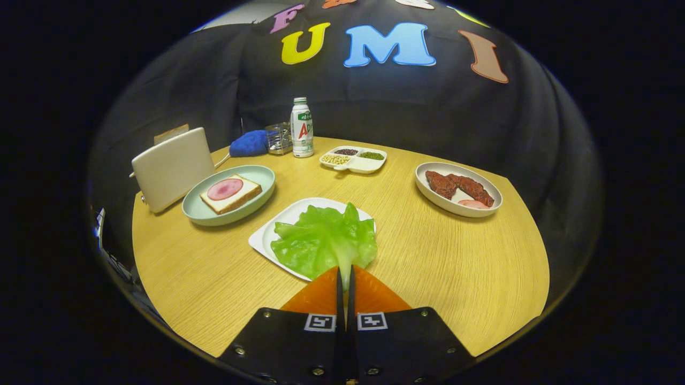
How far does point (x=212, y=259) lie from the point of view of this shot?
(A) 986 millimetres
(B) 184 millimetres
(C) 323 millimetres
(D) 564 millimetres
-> (B) 184 millimetres
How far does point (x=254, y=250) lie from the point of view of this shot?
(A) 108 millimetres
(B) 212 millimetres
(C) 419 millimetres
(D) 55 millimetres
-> (B) 212 millimetres
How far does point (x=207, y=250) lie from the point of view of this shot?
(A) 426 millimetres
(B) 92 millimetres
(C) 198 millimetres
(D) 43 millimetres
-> (C) 198 millimetres
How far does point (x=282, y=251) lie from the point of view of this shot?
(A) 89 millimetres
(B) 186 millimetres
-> (B) 186 millimetres
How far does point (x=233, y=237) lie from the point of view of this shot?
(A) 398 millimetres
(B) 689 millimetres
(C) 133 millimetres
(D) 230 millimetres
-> (D) 230 millimetres
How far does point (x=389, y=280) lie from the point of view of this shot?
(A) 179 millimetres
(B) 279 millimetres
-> (A) 179 millimetres
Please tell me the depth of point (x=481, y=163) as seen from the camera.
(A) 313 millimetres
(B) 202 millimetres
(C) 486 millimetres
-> (C) 486 millimetres
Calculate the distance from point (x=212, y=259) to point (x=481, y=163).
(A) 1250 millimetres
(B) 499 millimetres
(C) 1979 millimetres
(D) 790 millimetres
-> (D) 790 millimetres
